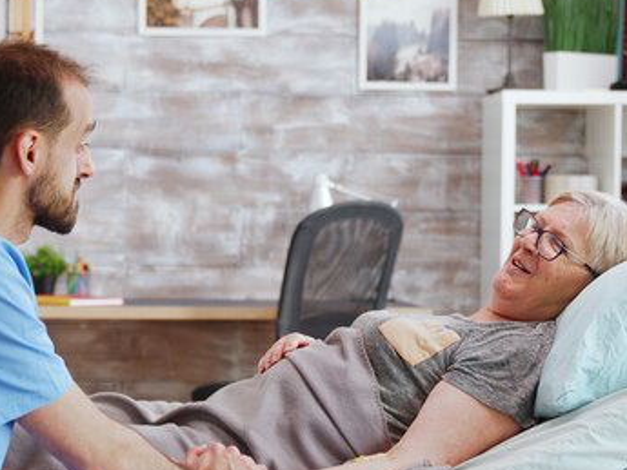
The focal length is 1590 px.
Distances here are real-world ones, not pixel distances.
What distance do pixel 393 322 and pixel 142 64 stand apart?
9.15ft

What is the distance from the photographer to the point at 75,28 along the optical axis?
510 centimetres

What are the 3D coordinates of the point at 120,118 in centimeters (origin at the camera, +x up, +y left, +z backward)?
(37, 62, -512)

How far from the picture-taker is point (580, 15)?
512cm

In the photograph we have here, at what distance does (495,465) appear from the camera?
209 cm

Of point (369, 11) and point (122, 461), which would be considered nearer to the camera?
point (122, 461)

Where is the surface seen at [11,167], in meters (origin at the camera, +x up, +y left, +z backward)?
(0.08, 0.36, -1.89)

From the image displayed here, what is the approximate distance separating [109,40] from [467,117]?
1185 mm

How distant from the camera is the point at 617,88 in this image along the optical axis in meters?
5.01

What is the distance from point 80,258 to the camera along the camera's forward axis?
5090 millimetres

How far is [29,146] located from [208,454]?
447mm

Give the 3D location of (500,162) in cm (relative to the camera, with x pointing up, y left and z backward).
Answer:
(22, -58, -491)

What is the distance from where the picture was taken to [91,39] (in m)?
5.10

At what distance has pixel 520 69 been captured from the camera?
17.2 feet

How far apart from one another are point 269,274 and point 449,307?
23.7 inches

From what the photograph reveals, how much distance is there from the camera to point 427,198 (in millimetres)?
5222

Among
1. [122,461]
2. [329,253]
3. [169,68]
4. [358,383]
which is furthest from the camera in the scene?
[169,68]

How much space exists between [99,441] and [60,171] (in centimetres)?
33

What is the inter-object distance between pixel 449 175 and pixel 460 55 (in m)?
0.39

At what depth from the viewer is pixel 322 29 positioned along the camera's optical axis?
517cm

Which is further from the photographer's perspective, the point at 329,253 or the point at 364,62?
the point at 364,62

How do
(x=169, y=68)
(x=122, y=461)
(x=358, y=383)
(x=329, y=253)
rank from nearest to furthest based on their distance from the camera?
(x=122, y=461) < (x=358, y=383) < (x=329, y=253) < (x=169, y=68)
